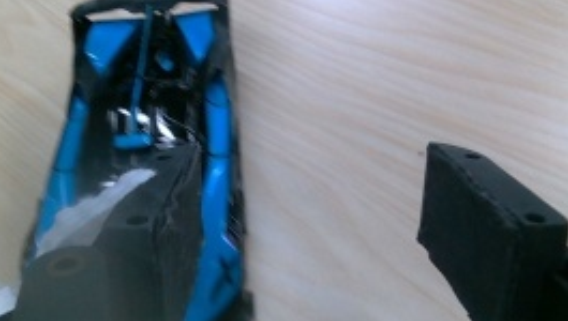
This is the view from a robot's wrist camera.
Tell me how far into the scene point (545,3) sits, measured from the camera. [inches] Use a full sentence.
The depth of point (545,3) is 9.5 inches.

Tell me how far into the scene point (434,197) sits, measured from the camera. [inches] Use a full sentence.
The depth of point (434,197) is 3.4 inches.

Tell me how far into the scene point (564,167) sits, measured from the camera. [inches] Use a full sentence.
The depth of point (564,167) is 7.1 inches.

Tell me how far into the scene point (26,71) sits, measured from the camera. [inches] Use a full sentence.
The depth of point (26,71) is 8.7 inches.

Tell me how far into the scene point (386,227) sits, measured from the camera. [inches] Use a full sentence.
The depth of point (386,227) is 6.6 inches.

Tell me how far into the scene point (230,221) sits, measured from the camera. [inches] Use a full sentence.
The depth of point (230,221) is 5.6 inches.

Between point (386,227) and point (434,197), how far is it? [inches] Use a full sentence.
Point (386,227) lies at a distance from point (434,197) of about 3.2 inches.

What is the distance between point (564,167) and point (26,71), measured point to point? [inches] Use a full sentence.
The distance of point (564,167) from point (26,71) is about 9.5 inches.

